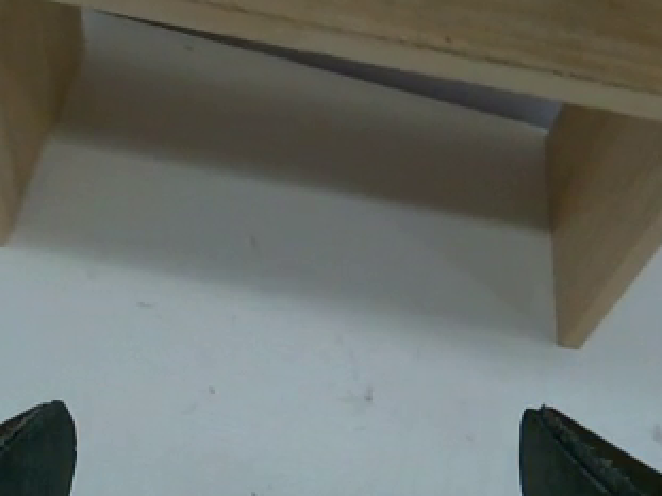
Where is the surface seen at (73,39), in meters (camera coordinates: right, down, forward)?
(-0.188, -0.151, 0.623)

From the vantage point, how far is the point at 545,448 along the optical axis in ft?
0.43

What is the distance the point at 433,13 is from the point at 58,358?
290 millimetres

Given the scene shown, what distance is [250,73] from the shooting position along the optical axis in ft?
2.22

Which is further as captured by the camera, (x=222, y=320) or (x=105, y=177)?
(x=105, y=177)

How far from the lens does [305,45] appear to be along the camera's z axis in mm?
396

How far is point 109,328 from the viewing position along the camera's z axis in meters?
0.51

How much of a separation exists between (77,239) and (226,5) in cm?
22.9

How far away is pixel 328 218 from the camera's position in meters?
0.60

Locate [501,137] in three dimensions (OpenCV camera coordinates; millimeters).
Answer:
(135, -87, 678)

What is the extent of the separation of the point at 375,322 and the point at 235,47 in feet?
0.90

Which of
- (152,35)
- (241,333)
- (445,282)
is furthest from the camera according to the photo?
(152,35)

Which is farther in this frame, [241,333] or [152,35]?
[152,35]

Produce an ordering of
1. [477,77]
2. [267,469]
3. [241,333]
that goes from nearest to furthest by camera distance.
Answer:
1. [477,77]
2. [267,469]
3. [241,333]

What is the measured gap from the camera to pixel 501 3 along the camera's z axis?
418 mm

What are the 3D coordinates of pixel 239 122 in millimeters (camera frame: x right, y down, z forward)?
(-69, -93, 641)

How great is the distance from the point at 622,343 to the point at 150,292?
0.32 metres

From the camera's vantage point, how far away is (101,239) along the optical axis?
1.820 ft

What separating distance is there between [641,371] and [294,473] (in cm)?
25.1

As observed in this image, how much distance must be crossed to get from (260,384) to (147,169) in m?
0.19

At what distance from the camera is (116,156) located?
600mm

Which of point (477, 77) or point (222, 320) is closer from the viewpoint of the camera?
point (477, 77)

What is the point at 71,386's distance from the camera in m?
0.49
